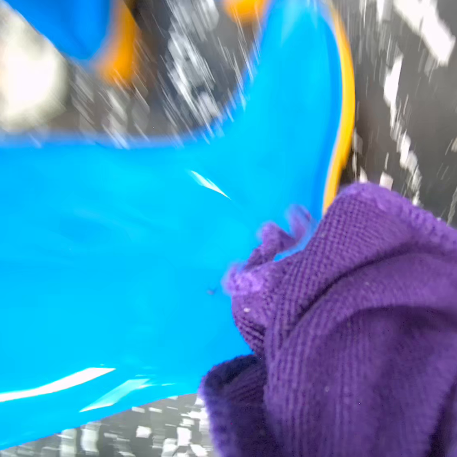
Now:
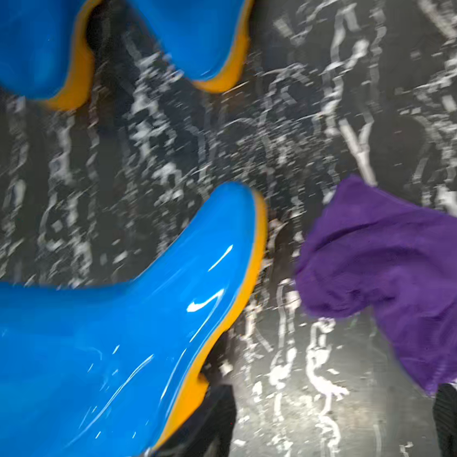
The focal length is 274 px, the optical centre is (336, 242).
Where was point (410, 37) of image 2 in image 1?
out of view
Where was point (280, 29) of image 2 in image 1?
out of view
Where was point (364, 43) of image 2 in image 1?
out of view
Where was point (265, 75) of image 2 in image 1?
out of view
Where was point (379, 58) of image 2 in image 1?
out of view
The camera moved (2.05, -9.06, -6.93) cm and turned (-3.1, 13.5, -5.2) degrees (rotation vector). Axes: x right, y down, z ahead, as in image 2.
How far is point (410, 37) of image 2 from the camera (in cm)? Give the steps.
In image 1: out of view, so can't triangulate
Depth ~ 30.9 cm
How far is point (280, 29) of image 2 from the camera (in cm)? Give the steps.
In image 1: out of view, so can't triangulate
Depth ~ 31.7 cm
